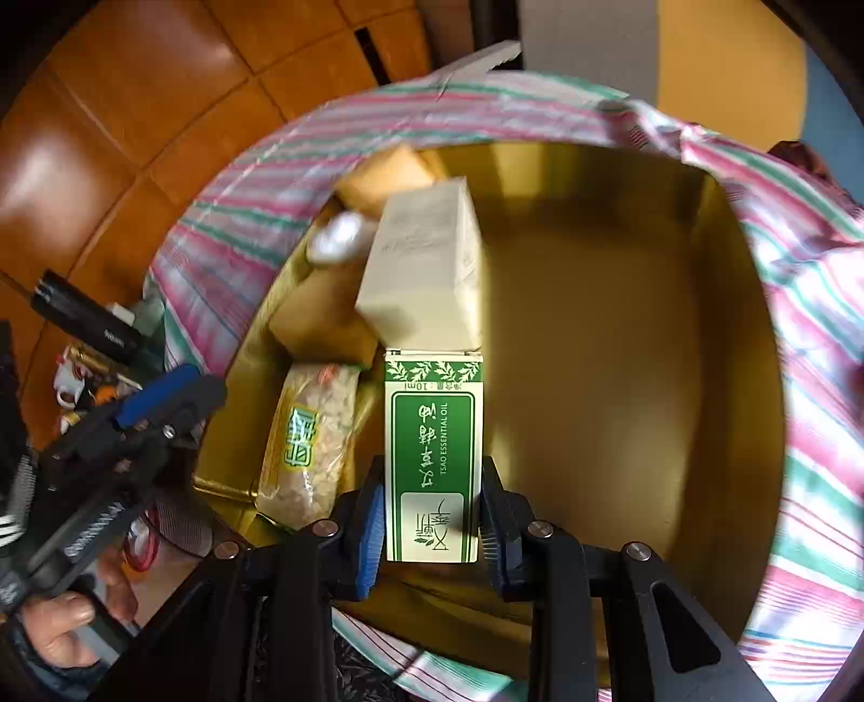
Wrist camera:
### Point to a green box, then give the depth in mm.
<433, 460>, 101 mm

